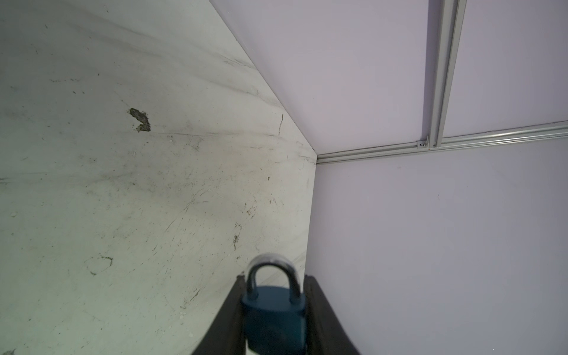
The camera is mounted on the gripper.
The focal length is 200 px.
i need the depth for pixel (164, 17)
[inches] About 12.1 in from the camera.
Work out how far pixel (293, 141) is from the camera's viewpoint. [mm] I'd say 644 mm.
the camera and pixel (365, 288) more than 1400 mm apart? No.
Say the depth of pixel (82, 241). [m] About 0.214 m.
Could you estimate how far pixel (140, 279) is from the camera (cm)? I'd say 25.7 cm.
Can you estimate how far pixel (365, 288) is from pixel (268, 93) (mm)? Looks like 610 mm.
